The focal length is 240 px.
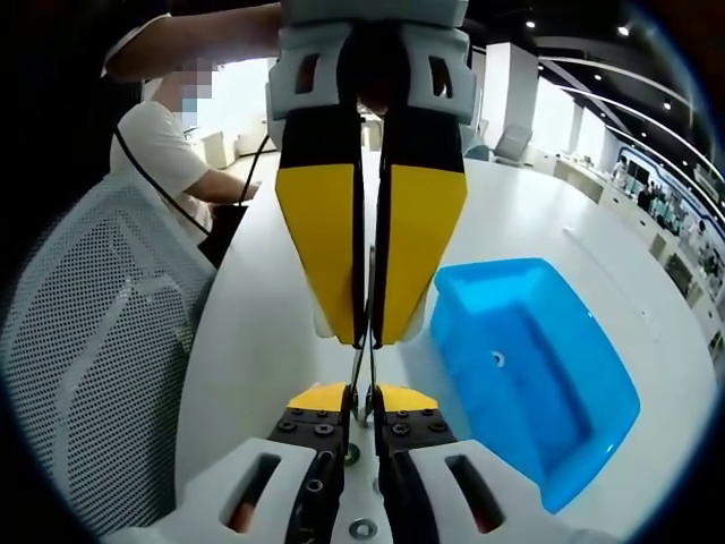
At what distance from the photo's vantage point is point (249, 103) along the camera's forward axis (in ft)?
9.57

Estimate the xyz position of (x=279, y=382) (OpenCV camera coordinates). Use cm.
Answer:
(-5.9, 7.2, 14.5)

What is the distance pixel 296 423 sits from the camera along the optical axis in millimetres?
68

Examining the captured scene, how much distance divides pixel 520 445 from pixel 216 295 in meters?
0.26

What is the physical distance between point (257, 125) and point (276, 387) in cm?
450.4

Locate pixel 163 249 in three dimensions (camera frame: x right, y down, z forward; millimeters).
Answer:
(-194, -26, 169)

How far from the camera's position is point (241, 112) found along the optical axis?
2979 mm

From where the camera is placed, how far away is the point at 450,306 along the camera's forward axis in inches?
5.61

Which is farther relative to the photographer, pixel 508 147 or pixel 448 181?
pixel 508 147

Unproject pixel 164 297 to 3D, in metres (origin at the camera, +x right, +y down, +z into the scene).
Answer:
(-0.185, 0.019, 0.163)

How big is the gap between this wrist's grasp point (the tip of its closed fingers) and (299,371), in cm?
5.7

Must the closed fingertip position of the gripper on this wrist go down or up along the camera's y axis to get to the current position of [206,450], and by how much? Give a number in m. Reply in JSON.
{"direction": "down", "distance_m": 0.050}

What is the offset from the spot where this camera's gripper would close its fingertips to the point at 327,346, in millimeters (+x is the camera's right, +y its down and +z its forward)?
(-32, -11, 45)

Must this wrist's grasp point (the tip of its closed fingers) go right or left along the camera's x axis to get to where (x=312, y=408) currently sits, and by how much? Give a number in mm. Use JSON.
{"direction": "left", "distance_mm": 24}

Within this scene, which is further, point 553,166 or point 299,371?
point 553,166

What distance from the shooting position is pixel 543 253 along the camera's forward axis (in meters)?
0.28

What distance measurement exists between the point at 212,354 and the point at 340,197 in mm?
172

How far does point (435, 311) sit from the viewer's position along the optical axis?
16.7 cm

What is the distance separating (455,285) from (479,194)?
349 mm

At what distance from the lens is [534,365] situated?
14.9cm

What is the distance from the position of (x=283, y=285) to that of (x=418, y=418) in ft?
0.58

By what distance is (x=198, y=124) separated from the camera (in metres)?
2.76

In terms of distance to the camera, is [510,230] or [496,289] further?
[510,230]

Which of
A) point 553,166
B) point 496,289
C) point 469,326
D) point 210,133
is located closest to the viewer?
point 469,326

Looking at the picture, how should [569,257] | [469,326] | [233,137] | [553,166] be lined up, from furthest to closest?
1. [233,137]
2. [553,166]
3. [569,257]
4. [469,326]

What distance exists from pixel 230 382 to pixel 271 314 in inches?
2.69

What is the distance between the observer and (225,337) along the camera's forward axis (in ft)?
0.55
